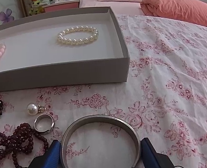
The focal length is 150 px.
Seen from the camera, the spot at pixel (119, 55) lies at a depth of 0.192 metres.
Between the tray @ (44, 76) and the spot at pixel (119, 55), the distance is 0.098 metres.
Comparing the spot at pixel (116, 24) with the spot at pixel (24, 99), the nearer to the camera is the spot at pixel (24, 99).
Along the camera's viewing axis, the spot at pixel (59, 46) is 0.231 metres out.
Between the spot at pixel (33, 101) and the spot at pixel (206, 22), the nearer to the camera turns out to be the spot at pixel (33, 101).
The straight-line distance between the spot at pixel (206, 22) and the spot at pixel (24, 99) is 1.239 metres.
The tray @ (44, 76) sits 0.152 metres from the camera.
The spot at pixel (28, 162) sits 0.104 metres from the camera.
